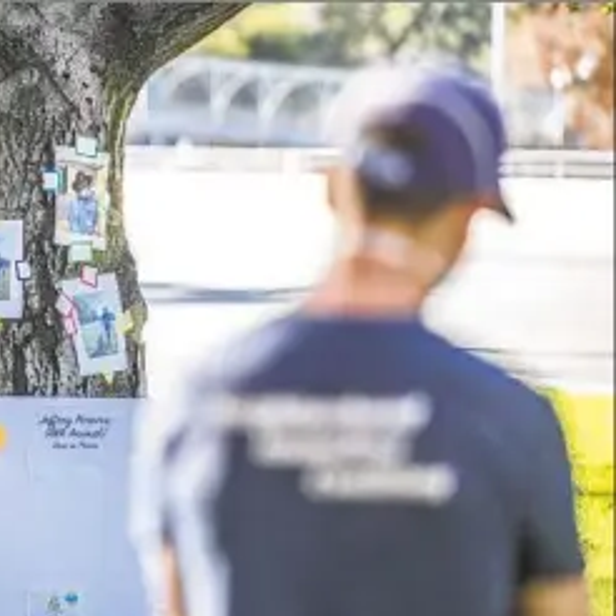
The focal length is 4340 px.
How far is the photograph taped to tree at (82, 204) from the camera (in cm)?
1283.6
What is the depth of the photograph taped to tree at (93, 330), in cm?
1260.9
